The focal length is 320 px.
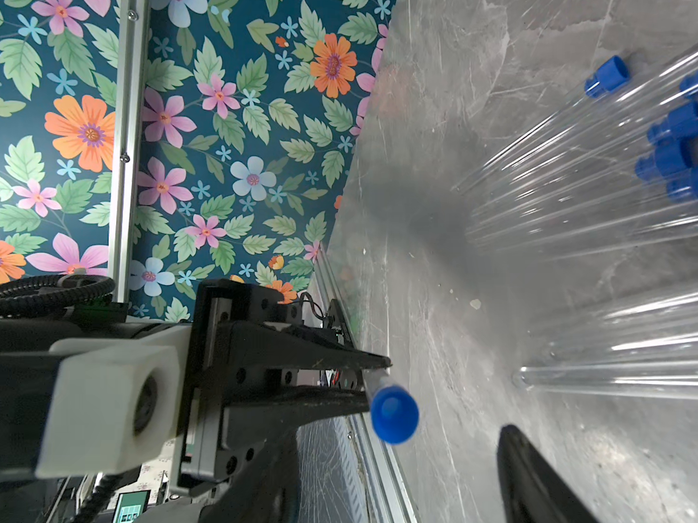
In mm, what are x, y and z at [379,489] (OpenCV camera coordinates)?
(37, 240, 356)

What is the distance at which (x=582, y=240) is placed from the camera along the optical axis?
0.594ft

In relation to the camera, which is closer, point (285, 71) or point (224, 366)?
point (224, 366)

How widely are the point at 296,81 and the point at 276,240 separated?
32.1 centimetres

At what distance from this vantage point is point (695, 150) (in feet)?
0.443

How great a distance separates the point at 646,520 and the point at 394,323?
0.884 feet

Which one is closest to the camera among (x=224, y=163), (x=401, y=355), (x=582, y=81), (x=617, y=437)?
(x=617, y=437)

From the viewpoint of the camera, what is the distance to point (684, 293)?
0.131 meters

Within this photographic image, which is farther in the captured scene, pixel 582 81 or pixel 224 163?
pixel 224 163

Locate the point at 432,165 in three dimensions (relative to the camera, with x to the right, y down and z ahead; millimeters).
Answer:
(99, -103, 359)

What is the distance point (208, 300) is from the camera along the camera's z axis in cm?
19.0

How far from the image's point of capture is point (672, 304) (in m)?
0.135

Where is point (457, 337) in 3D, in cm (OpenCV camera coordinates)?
(9.9, 6.4, 27.5)

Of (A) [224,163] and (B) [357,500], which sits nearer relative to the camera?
(B) [357,500]

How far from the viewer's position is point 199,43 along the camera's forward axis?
0.601 m

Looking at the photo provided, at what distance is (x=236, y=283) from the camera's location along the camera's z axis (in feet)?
0.655

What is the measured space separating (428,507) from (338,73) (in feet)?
2.194

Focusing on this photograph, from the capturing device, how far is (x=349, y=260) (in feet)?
1.871

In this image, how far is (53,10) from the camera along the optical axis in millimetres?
553

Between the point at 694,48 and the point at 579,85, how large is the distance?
0.201 ft

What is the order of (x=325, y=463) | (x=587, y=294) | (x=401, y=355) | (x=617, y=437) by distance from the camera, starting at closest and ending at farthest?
(x=617, y=437)
(x=587, y=294)
(x=401, y=355)
(x=325, y=463)

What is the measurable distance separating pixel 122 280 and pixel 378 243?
57.9cm

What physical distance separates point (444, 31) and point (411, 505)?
49.6 centimetres
